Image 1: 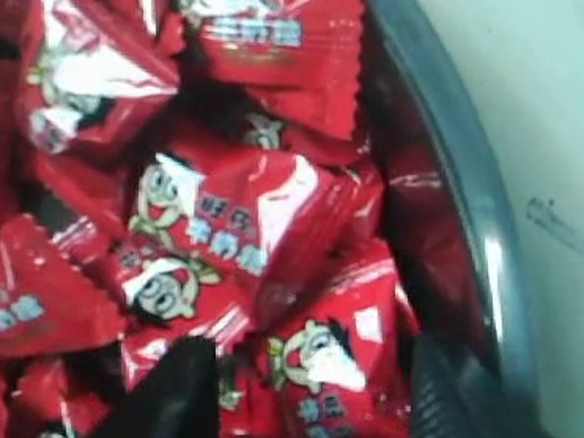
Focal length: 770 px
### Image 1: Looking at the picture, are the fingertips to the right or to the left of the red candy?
right

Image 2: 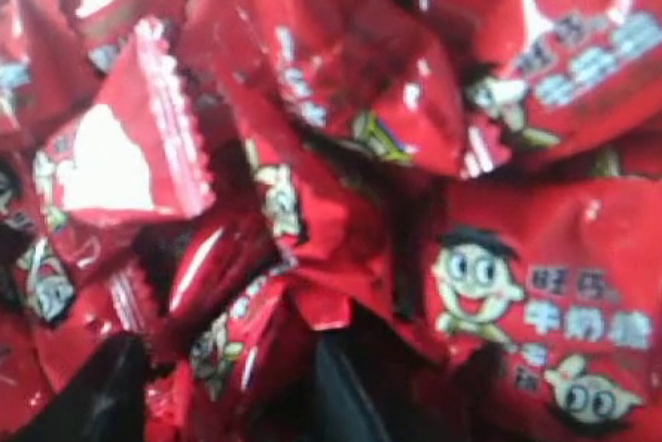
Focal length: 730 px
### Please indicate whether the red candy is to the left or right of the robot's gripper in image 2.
right

